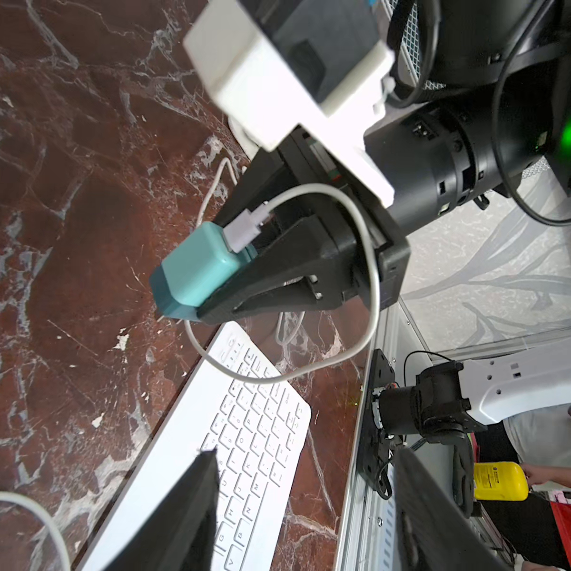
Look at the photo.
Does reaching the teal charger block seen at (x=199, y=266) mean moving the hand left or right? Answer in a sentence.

To reach the teal charger block seen at (x=199, y=266), the hand has to go left.

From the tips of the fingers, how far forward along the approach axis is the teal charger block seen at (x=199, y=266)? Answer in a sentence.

Looking down the gripper's axis, the fingertips are behind the teal charger block seen at (x=199, y=266) by 74 millimeters.

